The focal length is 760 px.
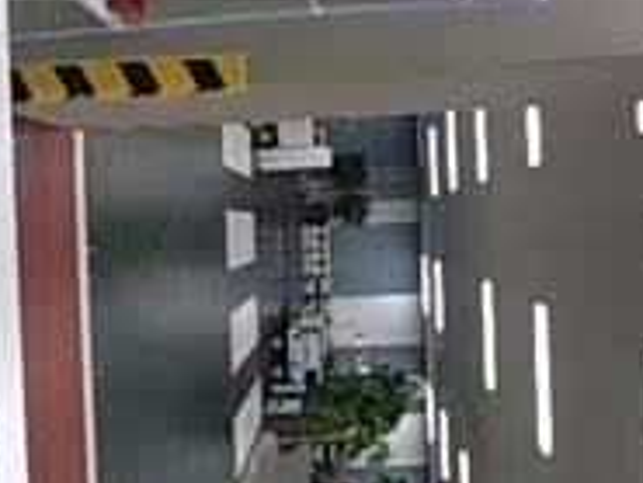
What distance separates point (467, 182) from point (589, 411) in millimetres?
3856

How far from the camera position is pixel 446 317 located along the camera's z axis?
877.4 centimetres

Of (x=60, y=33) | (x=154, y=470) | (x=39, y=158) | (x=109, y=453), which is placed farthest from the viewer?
(x=154, y=470)

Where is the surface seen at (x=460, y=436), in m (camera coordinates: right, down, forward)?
(1.602, 2.257, 8.869)

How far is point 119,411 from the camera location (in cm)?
366.8

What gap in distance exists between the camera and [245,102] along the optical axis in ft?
7.911

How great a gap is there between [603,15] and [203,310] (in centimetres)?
416.4

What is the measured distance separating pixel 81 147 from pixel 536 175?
4.379m

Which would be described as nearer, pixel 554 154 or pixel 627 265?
pixel 627 265

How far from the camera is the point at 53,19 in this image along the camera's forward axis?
2061mm

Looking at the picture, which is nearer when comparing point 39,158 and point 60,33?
point 60,33

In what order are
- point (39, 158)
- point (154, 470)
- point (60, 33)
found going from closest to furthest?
point (60, 33) → point (39, 158) → point (154, 470)

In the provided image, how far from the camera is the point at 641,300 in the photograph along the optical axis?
169.66 inches

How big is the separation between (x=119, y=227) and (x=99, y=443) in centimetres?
105.3

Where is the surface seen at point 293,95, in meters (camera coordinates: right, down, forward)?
(-0.089, -0.455, 2.332)

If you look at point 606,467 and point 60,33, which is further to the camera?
point 606,467

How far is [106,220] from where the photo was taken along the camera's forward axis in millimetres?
3521

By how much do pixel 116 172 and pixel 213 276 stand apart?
254.6cm

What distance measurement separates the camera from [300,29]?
6.801 feet

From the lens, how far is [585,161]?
17.124 ft

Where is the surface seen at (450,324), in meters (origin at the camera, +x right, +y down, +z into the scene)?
(1.471, 0.958, 8.782)

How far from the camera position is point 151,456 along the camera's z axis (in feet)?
13.726

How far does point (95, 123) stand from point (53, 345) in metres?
0.864
